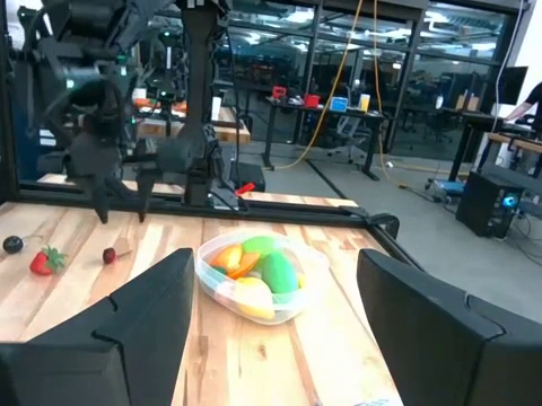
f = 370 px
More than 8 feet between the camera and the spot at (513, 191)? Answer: yes
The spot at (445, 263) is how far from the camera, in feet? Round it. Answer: 9 feet
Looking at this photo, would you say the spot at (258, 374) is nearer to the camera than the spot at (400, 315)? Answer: no
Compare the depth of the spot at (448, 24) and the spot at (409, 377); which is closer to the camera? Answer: the spot at (409, 377)
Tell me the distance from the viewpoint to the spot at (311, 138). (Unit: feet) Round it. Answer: 15 feet
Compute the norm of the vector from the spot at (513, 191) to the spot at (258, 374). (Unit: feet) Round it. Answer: 11 feet
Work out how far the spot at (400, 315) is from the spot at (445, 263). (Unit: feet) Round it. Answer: 9 feet
